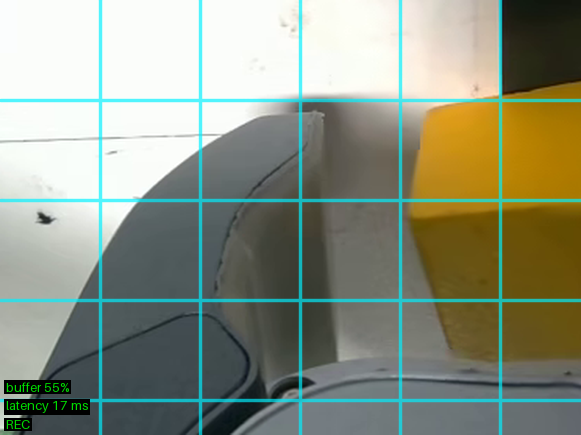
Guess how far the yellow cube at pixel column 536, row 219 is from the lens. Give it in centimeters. 9.8
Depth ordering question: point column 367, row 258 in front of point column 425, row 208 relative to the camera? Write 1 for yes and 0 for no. 0
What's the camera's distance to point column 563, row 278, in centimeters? 10.3
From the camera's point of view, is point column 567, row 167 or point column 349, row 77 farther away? point column 349, row 77
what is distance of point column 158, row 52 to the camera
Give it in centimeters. 14.6
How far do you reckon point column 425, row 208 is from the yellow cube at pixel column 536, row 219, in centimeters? 1.8
